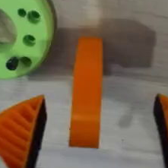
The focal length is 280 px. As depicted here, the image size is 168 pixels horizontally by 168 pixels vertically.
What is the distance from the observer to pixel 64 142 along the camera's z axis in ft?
0.985

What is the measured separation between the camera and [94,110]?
180 mm

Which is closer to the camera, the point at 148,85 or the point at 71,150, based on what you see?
the point at 148,85

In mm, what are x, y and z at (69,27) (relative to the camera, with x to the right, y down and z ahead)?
(-12, -47, 233)

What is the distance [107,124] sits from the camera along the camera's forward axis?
0.285m

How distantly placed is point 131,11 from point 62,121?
131mm

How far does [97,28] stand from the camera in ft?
0.762

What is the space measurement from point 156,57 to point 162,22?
0.032m

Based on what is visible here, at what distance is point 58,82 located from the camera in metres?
0.261

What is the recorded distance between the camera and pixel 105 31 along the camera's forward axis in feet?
0.766

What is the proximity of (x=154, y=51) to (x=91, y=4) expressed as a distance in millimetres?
68

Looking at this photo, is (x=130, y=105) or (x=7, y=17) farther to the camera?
(x=130, y=105)

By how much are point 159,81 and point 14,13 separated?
140mm

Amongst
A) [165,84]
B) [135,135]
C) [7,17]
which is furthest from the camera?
[135,135]

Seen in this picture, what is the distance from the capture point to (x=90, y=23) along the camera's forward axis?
230mm

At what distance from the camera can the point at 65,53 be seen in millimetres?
245

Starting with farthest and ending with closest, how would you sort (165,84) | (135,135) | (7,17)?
(135,135), (165,84), (7,17)

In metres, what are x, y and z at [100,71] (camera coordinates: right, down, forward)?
(0.011, -0.009, 0.192)

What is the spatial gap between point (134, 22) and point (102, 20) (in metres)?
0.026

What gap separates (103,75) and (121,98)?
0.032 m

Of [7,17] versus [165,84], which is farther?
[165,84]

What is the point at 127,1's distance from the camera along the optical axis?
0.723 ft

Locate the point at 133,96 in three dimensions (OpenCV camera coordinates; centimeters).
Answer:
(4.8, 1.2, 26.5)
